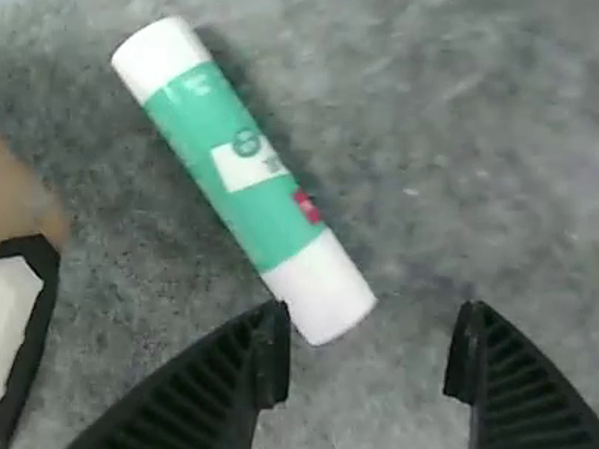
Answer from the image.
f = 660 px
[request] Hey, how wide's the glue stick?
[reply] 19 mm
